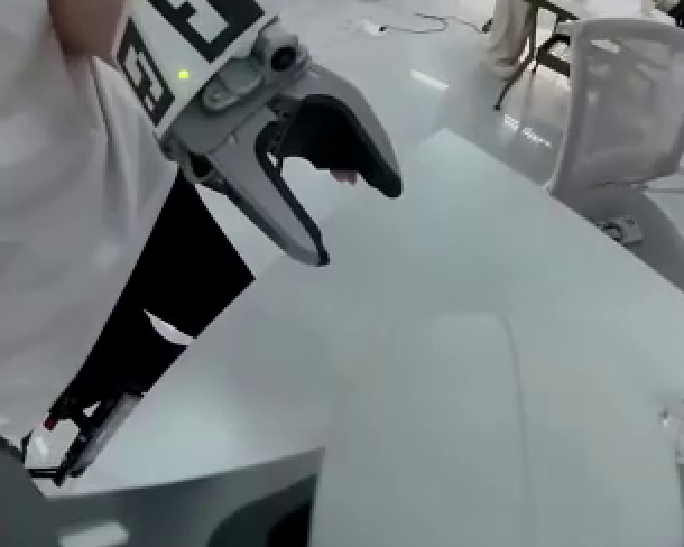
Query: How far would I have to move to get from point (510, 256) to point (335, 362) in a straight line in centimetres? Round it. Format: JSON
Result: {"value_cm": 22}
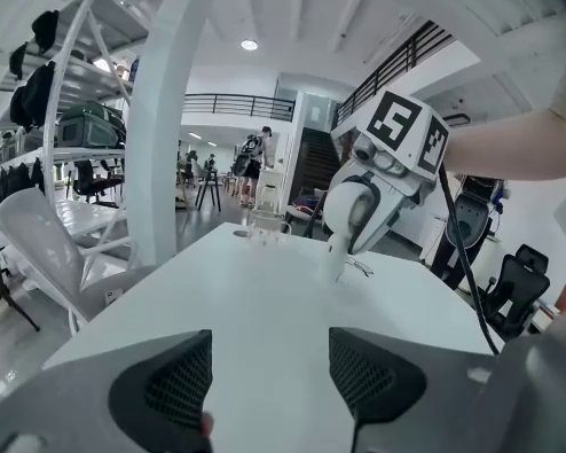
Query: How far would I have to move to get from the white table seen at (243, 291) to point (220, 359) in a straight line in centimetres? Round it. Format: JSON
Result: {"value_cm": 13}
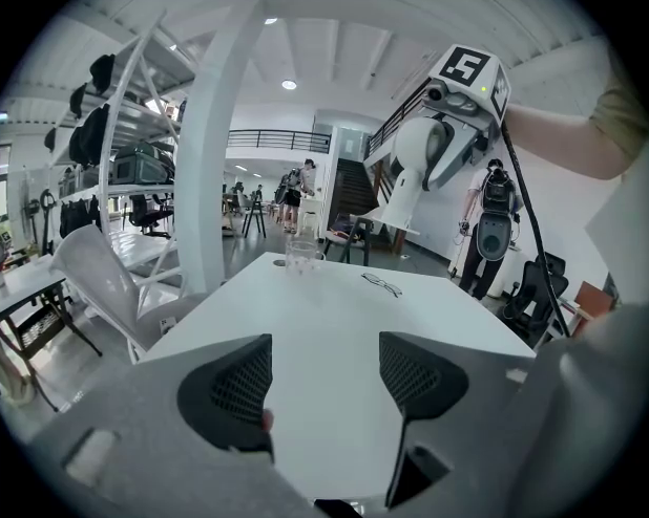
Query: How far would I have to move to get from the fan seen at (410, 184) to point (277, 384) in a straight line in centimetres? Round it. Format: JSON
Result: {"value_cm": 30}
